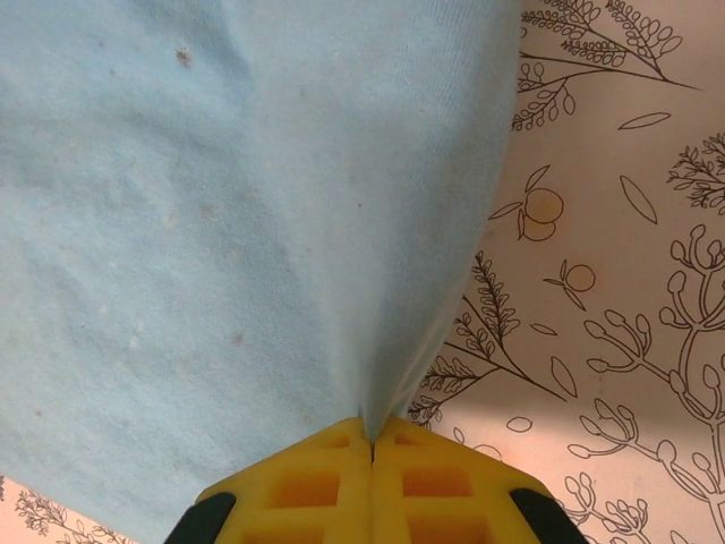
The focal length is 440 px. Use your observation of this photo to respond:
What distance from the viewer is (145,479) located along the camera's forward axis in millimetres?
136

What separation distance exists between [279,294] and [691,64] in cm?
11.6

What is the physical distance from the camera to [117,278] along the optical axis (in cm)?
13.3

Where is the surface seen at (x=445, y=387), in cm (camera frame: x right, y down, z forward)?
(2.2, 3.2, 12.1)

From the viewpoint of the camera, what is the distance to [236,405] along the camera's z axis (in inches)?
5.01

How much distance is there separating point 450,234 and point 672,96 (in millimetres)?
61

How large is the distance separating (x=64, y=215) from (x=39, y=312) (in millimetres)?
32

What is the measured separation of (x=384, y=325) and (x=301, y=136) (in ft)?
0.181

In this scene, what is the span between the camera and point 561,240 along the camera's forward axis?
11.1 centimetres

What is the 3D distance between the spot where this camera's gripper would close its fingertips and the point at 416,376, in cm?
2.1

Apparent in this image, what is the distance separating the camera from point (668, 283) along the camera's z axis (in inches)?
4.16

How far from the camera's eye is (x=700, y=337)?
105 mm

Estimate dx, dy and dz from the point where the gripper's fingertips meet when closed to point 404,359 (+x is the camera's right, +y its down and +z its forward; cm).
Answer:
(0.8, -1.5, 1.0)

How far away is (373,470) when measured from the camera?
69 millimetres

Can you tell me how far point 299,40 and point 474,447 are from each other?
11.9cm

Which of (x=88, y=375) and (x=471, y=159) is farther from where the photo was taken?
(x=88, y=375)

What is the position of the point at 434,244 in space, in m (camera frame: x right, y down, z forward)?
(0.017, -0.007, 0.111)

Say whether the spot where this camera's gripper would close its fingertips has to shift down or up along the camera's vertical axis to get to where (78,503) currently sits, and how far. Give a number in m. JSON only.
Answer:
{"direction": "down", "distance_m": 0.042}

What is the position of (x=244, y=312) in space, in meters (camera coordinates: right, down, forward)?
(-0.035, 0.012, 0.126)

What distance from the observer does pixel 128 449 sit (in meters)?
0.135

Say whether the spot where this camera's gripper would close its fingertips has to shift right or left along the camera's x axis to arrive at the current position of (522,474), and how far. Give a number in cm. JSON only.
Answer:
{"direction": "right", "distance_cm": 2.3}

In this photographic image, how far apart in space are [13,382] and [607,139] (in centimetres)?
19.0

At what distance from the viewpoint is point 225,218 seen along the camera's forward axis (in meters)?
0.125

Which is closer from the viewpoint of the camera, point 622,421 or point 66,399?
point 622,421

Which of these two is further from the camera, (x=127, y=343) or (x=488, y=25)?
(x=127, y=343)
